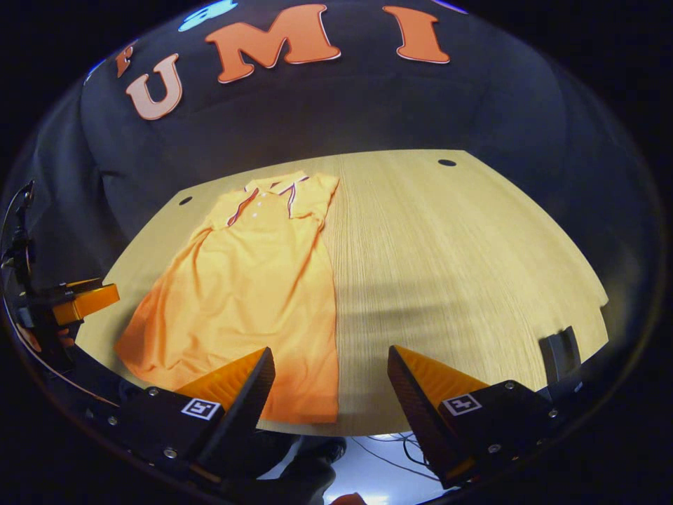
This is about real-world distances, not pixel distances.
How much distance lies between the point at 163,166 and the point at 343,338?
851mm

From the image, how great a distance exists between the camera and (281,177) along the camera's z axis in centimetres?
55.6

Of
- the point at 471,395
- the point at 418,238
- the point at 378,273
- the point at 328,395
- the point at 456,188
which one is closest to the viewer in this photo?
the point at 471,395

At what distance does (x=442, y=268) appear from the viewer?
272 mm

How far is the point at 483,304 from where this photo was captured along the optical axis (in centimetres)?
22.1

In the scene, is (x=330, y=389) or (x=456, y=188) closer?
(x=330, y=389)

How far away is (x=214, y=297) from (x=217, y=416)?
256 mm

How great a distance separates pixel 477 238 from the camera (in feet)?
0.996

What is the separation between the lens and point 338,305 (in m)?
0.256

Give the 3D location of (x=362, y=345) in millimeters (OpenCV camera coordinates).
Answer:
(27, 108, 213)

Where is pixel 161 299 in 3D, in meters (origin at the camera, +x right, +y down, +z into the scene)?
(-0.280, 0.084, 0.276)

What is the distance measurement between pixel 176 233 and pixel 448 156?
31.56 inches

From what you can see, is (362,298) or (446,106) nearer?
(362,298)

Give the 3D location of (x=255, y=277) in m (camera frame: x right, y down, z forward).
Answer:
(-0.113, 0.039, 0.301)

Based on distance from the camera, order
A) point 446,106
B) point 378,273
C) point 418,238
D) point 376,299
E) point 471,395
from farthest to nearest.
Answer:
point 446,106 → point 418,238 → point 378,273 → point 376,299 → point 471,395

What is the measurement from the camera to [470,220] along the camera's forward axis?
13.26 inches

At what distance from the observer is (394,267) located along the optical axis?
287mm

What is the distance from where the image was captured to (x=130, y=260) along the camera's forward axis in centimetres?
40.2

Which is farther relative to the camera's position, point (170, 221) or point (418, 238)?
point (170, 221)

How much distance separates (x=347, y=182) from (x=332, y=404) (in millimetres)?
477

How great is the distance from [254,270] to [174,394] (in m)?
0.260

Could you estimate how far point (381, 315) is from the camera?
0.237 m

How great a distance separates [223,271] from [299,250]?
0.126 m
